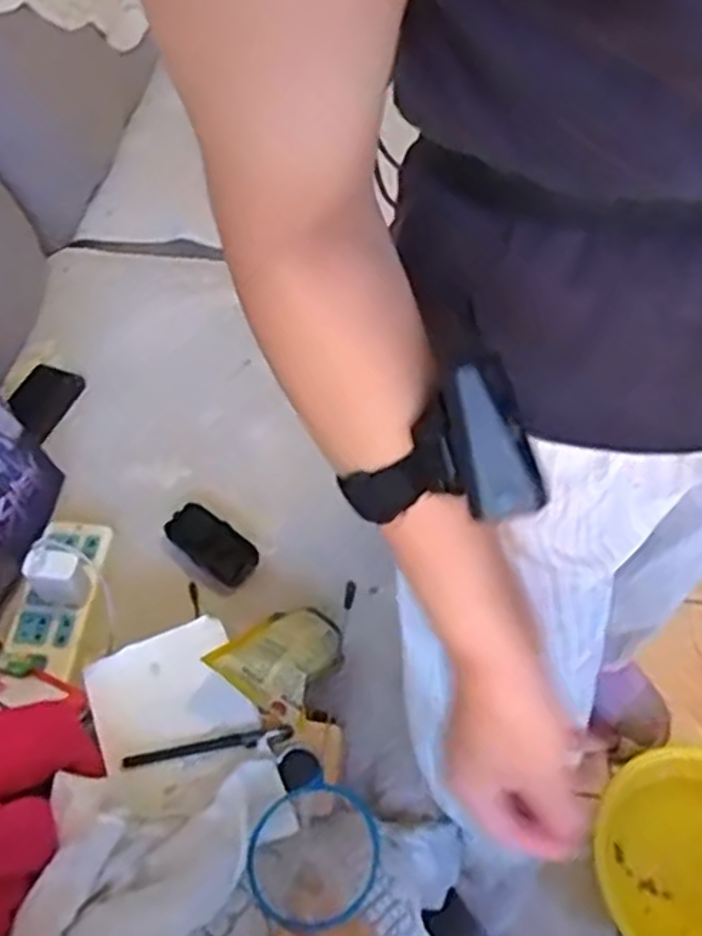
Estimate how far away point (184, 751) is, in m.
0.681
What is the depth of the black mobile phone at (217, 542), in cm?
89.4
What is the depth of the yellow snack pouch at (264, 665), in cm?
75.9
